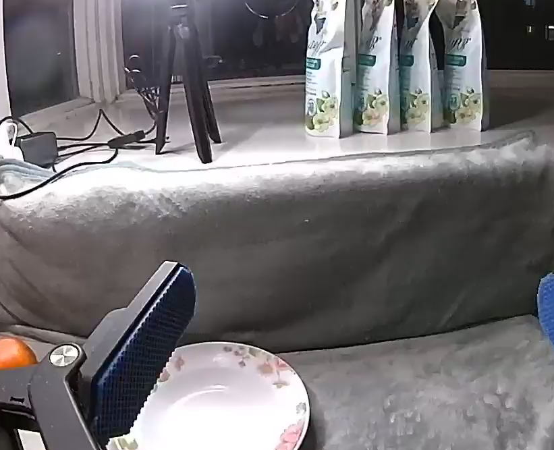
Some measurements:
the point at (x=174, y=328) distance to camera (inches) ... 4.3
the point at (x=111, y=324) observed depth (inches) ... 3.7
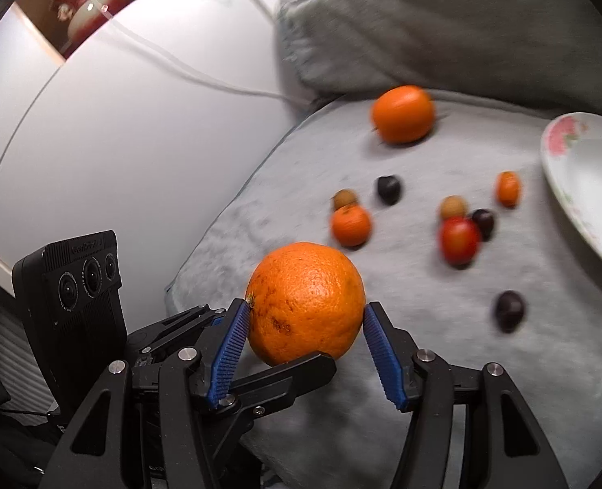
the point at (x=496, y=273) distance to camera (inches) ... 5.3
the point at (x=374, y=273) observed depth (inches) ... 7.5
